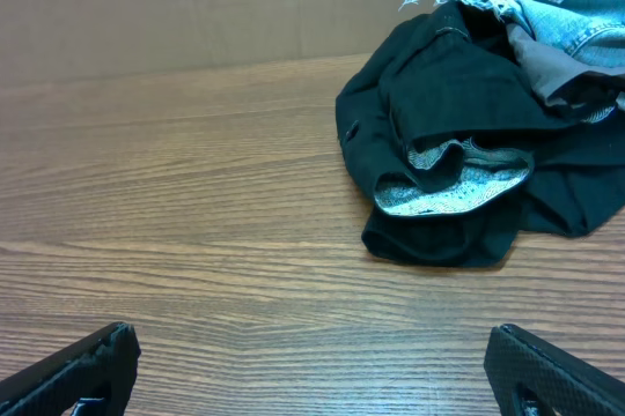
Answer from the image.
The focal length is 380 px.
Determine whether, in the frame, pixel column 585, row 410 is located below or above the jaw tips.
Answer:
below
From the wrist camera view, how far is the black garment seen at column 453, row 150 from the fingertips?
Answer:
210 millimetres
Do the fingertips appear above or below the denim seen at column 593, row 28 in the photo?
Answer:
below
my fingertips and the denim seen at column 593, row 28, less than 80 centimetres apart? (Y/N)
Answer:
Y
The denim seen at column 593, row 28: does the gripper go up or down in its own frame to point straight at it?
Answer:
up
